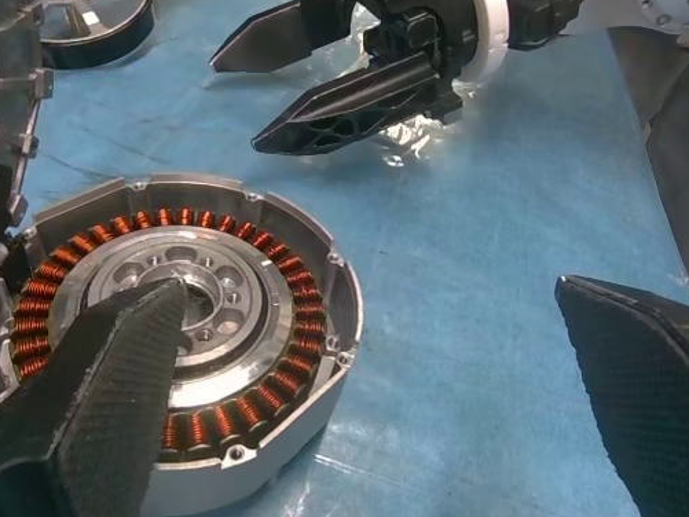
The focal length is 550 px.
* **camera range to the surface at (x=158, y=366):** 9.2 cm
* **camera range to the surface at (x=195, y=277):** 14.2 cm
* **camera range to the surface at (x=418, y=294):** 21.4 cm
* **camera range to the surface at (x=609, y=191):** 29.2 cm
* **camera range to the surface at (x=513, y=348):** 20.4 cm
